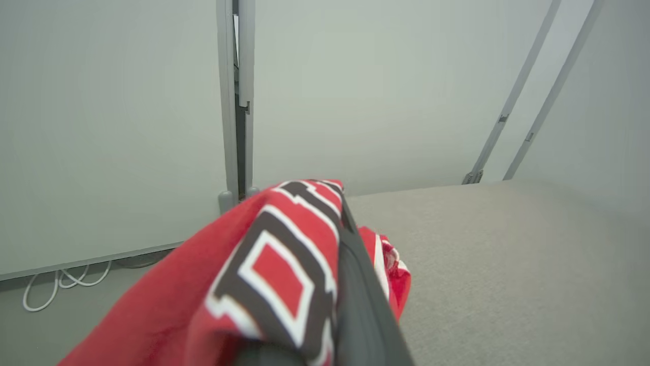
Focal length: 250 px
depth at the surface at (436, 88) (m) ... 0.82
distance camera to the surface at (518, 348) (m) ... 0.30
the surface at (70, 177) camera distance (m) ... 0.52
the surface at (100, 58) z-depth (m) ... 0.45
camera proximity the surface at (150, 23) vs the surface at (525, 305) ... surface at (525, 305)
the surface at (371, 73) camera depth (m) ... 0.70
